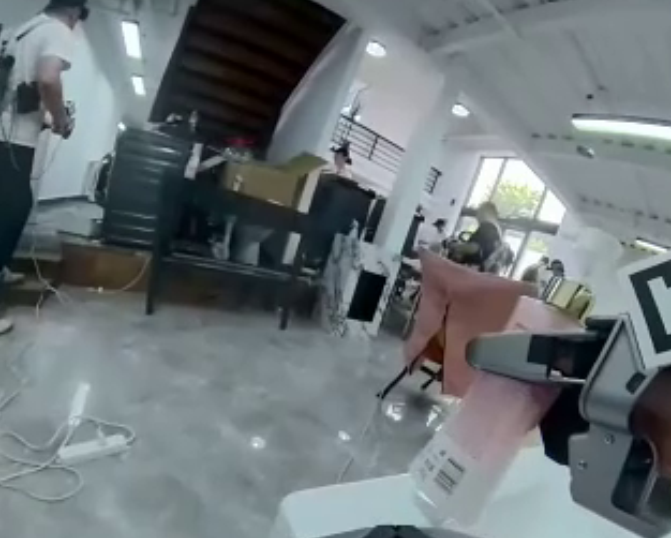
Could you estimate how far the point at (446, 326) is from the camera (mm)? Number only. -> 1395
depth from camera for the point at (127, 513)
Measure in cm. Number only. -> 63.4
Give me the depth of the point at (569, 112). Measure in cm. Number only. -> 292.2
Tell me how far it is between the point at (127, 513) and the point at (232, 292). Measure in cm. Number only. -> 241.4
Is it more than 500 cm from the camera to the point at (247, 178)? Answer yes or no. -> no
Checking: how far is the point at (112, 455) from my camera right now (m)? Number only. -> 0.816
